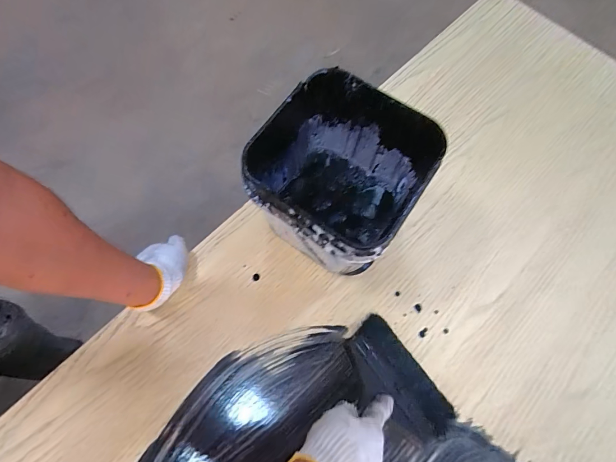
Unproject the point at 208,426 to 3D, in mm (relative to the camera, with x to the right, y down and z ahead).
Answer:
(-141, 277, 471)

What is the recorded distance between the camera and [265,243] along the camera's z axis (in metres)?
0.56

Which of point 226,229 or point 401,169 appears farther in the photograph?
point 226,229

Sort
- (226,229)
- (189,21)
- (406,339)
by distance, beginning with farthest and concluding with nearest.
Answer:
(189,21) > (226,229) > (406,339)

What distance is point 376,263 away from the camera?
1.817 ft

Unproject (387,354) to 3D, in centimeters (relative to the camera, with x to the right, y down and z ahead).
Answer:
(11.8, 18.3, 49.6)

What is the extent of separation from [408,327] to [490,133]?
0.42 m

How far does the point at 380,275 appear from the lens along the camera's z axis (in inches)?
21.60

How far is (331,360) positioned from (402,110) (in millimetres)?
370

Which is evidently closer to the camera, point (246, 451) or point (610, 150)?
point (246, 451)

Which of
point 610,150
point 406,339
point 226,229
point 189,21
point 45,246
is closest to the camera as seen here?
point 45,246

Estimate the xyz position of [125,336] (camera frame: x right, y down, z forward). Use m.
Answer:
(-0.277, 0.159, 0.504)

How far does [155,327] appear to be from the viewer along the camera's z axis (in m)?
0.51

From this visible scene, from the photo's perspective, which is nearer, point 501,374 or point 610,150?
point 501,374

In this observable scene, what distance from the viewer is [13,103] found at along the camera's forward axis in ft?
4.20

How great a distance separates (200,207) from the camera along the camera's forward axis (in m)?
1.24

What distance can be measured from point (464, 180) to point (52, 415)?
75.7 centimetres

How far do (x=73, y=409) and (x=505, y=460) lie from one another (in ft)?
2.01

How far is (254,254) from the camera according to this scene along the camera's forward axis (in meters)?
0.56

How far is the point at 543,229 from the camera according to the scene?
1.925 ft

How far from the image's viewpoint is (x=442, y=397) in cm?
48.8

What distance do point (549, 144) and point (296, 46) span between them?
2.773 ft

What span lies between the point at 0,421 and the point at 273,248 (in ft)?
1.46
